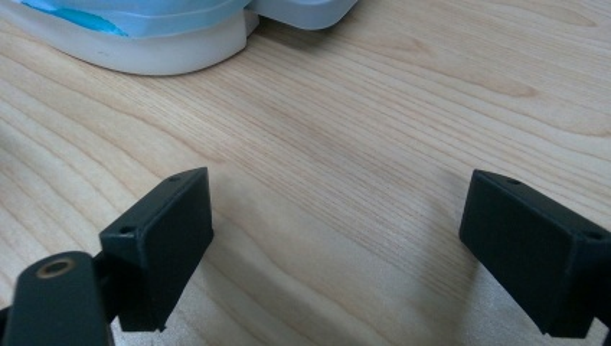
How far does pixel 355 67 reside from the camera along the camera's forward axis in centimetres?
13.4

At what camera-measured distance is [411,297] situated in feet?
0.301

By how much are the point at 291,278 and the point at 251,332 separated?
0.018m

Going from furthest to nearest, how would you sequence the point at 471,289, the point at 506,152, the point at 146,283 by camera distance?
1. the point at 506,152
2. the point at 471,289
3. the point at 146,283

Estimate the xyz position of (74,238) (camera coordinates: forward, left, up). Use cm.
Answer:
(10.1, 7.5, -2.1)

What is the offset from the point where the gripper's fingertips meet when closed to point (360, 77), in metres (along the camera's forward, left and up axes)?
(0.019, -0.015, 0.047)

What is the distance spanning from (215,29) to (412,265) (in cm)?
10.7

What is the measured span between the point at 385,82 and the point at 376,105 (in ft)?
0.042

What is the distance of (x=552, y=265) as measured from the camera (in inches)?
2.43

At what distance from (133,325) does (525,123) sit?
142mm

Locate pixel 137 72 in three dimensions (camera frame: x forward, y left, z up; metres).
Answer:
(0.128, 0.069, 0.041)

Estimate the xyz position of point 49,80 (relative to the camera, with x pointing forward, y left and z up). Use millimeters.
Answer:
(132, 108, 39)

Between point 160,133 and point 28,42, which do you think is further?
point 28,42

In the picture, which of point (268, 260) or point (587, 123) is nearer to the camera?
point (268, 260)

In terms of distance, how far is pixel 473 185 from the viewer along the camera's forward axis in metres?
0.083

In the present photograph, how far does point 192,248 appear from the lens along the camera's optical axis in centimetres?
7.8

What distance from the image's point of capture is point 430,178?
11.0 centimetres

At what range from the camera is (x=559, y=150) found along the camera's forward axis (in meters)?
0.114

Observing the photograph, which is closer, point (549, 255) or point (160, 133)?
point (549, 255)

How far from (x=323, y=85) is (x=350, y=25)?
39 mm

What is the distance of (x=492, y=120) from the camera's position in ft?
0.394

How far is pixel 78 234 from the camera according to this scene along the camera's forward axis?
10.2 cm

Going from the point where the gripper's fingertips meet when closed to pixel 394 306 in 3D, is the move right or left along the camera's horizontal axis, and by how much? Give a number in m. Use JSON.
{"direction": "right", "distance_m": 0.017}

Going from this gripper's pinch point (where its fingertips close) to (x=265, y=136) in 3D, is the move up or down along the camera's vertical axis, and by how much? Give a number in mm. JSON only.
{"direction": "up", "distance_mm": 20}

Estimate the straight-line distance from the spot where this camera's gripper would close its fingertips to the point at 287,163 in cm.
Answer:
1.8

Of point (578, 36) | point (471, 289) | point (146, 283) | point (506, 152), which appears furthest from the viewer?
point (578, 36)

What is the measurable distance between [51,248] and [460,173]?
139 mm
